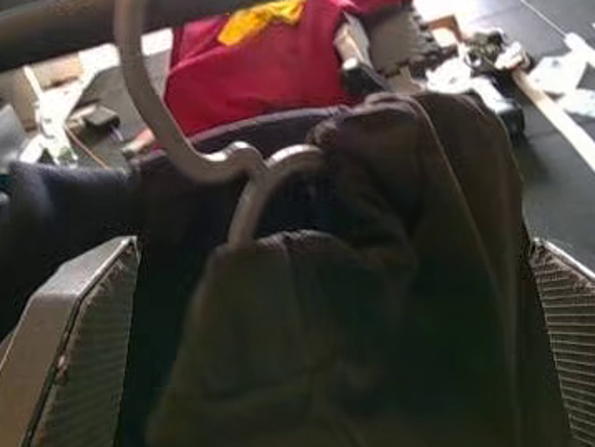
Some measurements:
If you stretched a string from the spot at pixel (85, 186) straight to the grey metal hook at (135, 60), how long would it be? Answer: about 38 mm
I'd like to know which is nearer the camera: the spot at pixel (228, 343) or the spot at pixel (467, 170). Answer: the spot at pixel (228, 343)
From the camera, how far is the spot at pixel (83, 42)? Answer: about 207 mm
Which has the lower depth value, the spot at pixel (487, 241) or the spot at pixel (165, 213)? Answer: the spot at pixel (487, 241)
